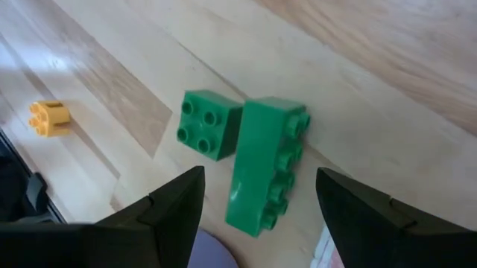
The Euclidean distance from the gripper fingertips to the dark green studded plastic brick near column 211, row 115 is 44 millimeters.
